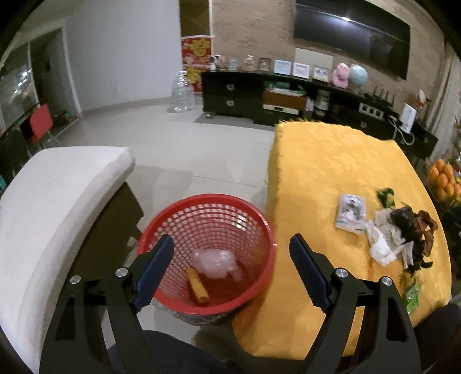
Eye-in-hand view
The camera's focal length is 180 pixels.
### How do the red basket and the crumpled plastic wad compare, which is closer to the camera?
red basket

### How long is the crumpled plastic wad, measured along its longest visible side (cm)? Roughly is fine.
10

